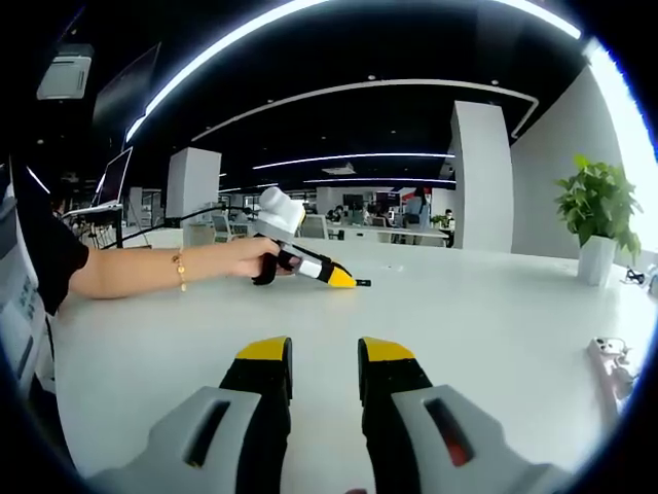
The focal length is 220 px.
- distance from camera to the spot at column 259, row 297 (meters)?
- 0.308 meters
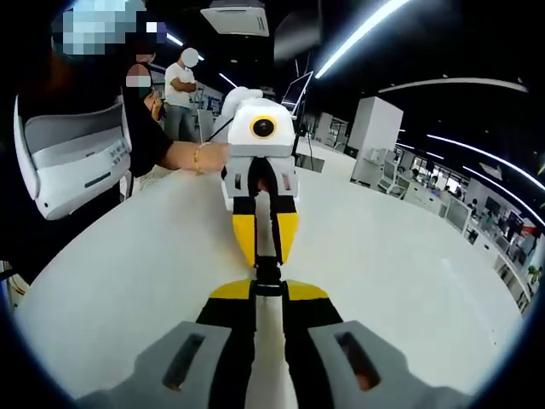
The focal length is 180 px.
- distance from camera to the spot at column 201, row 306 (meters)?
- 0.116 meters
